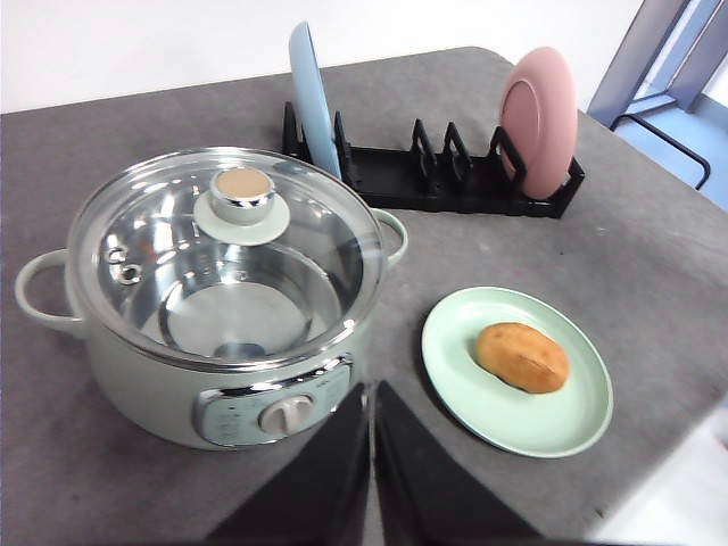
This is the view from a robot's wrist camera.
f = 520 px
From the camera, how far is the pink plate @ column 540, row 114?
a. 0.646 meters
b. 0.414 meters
a.

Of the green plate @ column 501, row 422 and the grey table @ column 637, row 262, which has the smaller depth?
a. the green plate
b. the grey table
a.

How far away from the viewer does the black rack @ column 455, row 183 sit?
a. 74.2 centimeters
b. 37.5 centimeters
a.

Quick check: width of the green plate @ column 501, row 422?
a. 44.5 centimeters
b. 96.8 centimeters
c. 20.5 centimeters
c.

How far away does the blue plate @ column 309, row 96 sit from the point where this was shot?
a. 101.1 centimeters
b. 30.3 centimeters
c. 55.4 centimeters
c.

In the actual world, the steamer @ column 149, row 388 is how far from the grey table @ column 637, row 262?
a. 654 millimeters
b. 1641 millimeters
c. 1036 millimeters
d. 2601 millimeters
a.

